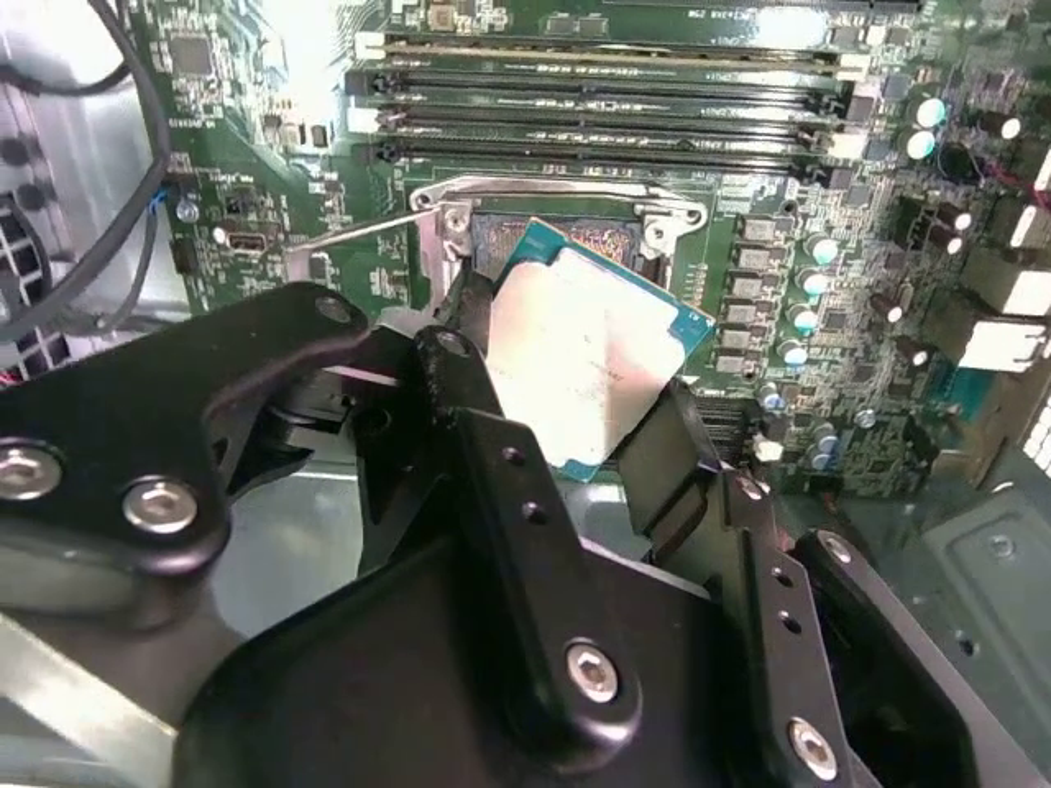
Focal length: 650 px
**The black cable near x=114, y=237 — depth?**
200mm.

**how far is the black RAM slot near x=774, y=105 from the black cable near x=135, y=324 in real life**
268mm.

